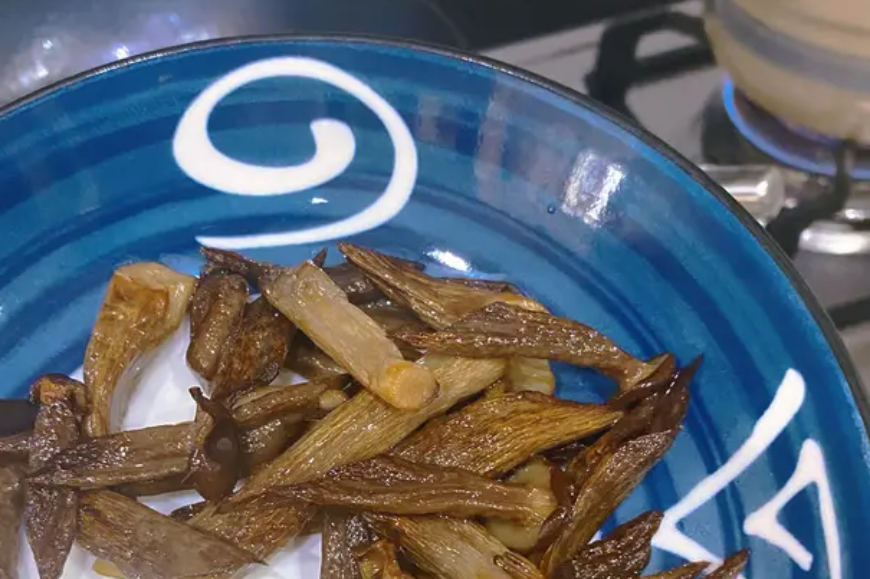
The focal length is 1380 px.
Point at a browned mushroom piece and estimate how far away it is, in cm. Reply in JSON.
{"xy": [426, 490], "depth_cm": 27.3}
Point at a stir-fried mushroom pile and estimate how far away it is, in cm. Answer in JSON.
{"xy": [387, 513], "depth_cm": 27.5}
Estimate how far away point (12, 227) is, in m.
0.32
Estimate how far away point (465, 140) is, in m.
0.33
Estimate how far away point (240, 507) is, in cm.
28.2
